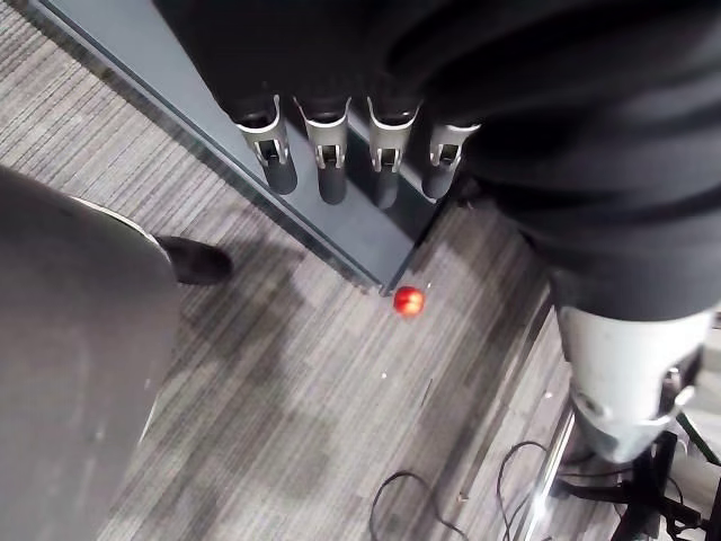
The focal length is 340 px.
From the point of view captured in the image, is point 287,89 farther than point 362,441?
No

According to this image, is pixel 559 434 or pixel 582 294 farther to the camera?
pixel 559 434

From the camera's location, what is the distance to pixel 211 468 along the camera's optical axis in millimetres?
586

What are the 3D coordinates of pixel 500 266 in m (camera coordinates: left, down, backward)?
(-0.341, -0.035, -0.898)

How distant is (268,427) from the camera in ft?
2.064

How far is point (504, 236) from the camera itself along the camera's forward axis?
35.65 inches

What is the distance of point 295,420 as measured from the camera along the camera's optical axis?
651mm

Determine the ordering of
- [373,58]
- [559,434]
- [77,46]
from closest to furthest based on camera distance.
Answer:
[373,58], [77,46], [559,434]

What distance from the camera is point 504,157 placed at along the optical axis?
7.0 centimetres

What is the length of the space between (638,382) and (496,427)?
891 millimetres

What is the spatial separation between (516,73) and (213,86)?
0.231 feet

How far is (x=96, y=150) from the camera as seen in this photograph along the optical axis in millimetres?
507

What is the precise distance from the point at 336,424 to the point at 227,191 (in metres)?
0.489

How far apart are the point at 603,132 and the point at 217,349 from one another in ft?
2.066

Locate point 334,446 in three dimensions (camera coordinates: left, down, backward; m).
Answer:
(0.074, 0.335, -0.687)

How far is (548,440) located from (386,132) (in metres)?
1.121

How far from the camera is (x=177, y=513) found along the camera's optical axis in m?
0.564

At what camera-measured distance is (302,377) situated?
657mm

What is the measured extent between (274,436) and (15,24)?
28.91 inches

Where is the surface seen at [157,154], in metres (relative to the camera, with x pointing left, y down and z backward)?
(0.338, -0.197, -0.543)

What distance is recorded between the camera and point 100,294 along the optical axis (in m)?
0.154

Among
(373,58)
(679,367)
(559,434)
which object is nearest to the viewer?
(373,58)

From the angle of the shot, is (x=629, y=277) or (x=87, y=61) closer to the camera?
(x=629, y=277)
